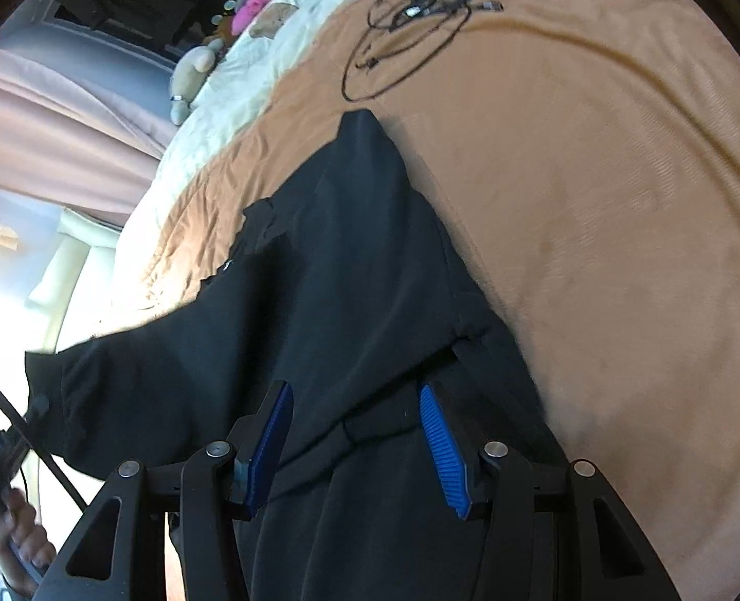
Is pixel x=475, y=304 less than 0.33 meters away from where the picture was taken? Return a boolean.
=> true
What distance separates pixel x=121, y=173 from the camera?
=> approximately 1.102 meters
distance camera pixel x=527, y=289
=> approximately 0.150 meters
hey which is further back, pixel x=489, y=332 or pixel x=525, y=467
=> pixel x=489, y=332
